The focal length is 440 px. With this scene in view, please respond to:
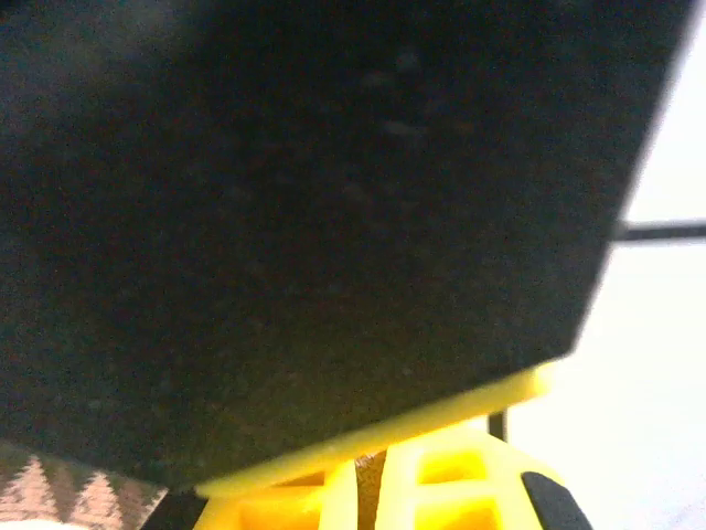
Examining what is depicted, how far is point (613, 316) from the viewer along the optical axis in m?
0.08

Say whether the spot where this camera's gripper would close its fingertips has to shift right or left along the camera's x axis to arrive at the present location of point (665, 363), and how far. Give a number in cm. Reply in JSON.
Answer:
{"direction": "right", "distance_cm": 5.7}

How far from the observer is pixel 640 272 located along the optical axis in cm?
8.3

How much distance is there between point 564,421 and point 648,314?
2.6cm

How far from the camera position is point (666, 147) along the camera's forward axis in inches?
3.24

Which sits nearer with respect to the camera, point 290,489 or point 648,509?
point 290,489

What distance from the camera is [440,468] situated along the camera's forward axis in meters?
0.07

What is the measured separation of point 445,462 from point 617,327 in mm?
43

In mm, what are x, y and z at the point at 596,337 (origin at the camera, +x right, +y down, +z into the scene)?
(48, 14, 85)

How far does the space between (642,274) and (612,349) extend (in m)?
0.01

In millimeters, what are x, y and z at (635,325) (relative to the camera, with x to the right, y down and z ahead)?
(54, 11, 83)

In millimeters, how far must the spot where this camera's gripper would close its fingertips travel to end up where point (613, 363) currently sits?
53

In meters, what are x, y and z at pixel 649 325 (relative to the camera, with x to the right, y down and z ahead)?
(0.056, 0.011, 0.082)

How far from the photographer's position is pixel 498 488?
61mm

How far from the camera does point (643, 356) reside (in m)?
0.08

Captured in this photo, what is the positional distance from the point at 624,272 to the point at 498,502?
52 mm

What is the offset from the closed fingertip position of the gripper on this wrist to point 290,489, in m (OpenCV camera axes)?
(-0.010, -0.004, -0.034)

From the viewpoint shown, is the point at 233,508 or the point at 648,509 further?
the point at 648,509

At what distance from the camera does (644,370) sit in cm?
8.2

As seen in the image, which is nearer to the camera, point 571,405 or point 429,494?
point 429,494

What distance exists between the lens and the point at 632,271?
0.08m

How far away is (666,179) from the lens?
0.269 ft

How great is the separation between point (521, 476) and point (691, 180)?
63 millimetres
